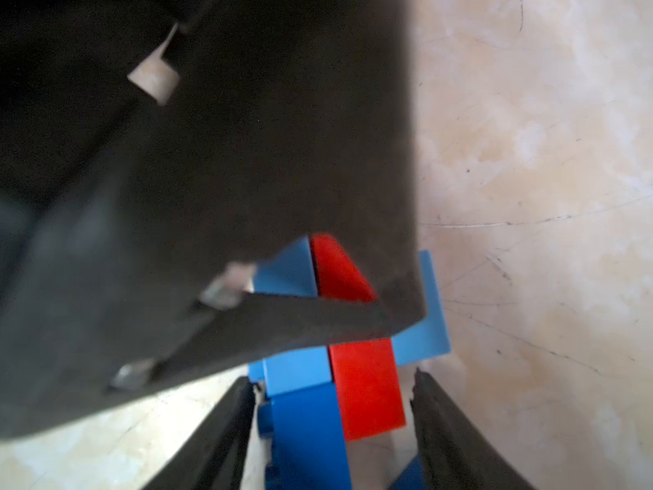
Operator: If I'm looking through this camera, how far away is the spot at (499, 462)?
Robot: Looks like 60 mm.
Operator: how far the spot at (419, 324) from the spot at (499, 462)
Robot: That's roughly 36 mm.
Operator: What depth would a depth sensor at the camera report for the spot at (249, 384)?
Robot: It's roughly 93 mm from the lens.
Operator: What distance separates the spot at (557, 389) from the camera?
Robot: Somewhere near 120 mm.
